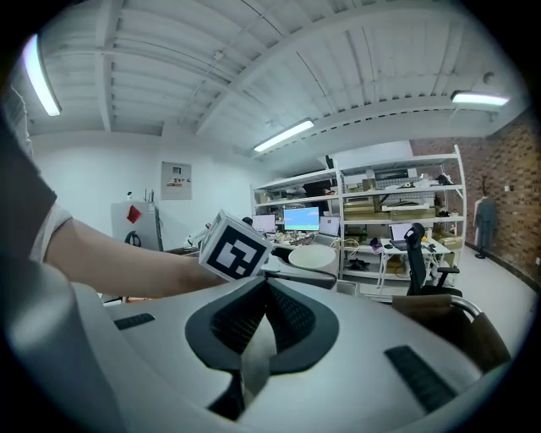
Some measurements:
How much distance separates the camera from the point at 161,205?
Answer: roughly 1.51 m
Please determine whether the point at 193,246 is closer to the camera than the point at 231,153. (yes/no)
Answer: yes
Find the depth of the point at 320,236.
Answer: roughly 1.54 m
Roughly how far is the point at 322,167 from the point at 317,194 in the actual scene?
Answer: roughly 0.89 m
